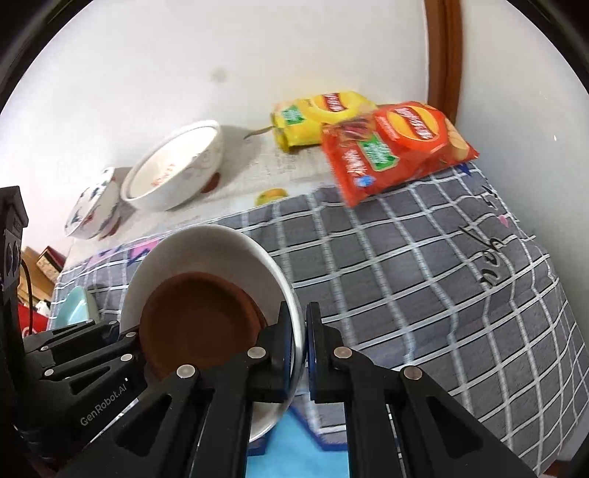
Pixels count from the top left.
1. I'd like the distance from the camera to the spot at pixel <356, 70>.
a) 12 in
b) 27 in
a
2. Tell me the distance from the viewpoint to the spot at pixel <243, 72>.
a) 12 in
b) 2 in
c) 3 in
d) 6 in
a
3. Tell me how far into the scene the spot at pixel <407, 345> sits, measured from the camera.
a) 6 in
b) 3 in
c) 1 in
a
